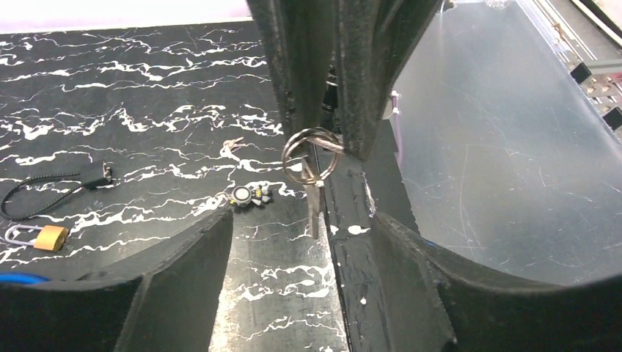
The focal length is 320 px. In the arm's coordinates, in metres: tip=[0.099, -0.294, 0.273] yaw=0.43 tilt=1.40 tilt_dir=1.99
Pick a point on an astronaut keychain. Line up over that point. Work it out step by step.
Astronaut keychain: pixel (246, 196)
Going straight down, the gripper lands at: (289, 303)
Gap right in the picture ≈ -0.060 m
Gap up in the picture ≈ 0.130 m
Picture right, in the arm's axes = (cos(yaw), sin(yaw)) = (cos(0.43), sin(0.43)) = (0.909, 0.417)
Picture up, in the arm's axes = (-sin(yaw), cos(yaw)) = (-0.417, 0.909)
Move = gap right × picture right + gap up × picture up = -0.060 × (0.909, 0.417) + 0.130 × (-0.417, 0.909) = (-0.109, 0.093) m
New position = tip + move = (0.099, -0.294) + (-0.109, 0.093) = (-0.010, -0.201) m
Distance to move = √((-0.109)² + 0.093²) = 0.143 m
Already lined up (within 0.02 m)? 0.143 ≥ 0.02, so no
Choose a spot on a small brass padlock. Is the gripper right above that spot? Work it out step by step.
Small brass padlock: pixel (49, 237)
Going straight down, the gripper lands at: (289, 303)
Gap right in the picture ≈ -0.297 m
Gap up in the picture ≈ 0.071 m
Picture right, in the arm's axes = (cos(yaw), sin(yaw)) = (cos(0.43), sin(0.43)) = (0.909, 0.417)
Picture up, in the arm's axes = (-sin(yaw), cos(yaw)) = (-0.417, 0.909)
Move = gap right × picture right + gap up × picture up = -0.297 × (0.909, 0.417) + 0.071 × (-0.417, 0.909) = (-0.300, -0.059) m
New position = tip + move = (0.099, -0.294) + (-0.300, -0.059) = (-0.201, -0.353) m
Distance to move = √((-0.300)² + (-0.059)²) = 0.306 m
Lined up (within 0.02 m)? 0.306 ≥ 0.02, so no
